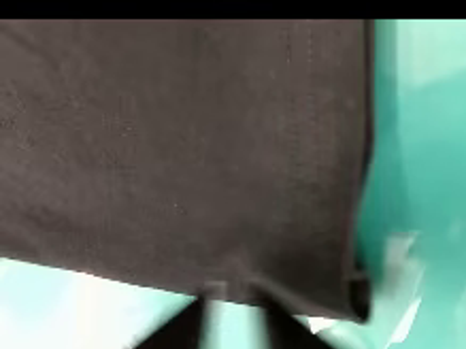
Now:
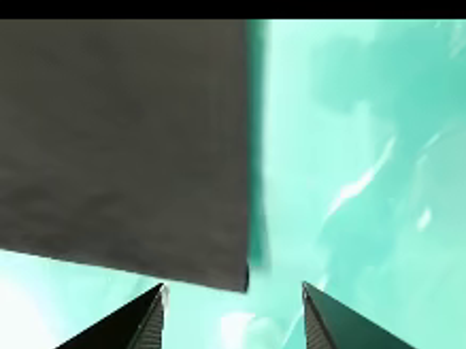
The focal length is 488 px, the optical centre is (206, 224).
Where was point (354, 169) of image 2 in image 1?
out of view
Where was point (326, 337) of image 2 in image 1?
on the gripper
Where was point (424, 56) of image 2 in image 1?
out of view
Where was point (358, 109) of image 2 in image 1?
out of view
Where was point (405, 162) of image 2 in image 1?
out of view
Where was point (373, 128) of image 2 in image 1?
out of view
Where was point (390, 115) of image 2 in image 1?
out of view
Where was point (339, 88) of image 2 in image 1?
out of view
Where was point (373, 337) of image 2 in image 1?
on the gripper
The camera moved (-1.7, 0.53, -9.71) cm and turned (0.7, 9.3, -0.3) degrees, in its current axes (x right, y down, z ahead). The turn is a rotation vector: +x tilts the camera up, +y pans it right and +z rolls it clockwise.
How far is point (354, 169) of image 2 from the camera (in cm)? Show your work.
Same point in image 1: out of view, so can't triangulate
Estimated depth: about 25.1 cm
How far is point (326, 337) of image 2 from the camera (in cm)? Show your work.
Same point in image 1: it moves with the camera, so can't triangulate
Estimated depth: about 13.5 cm
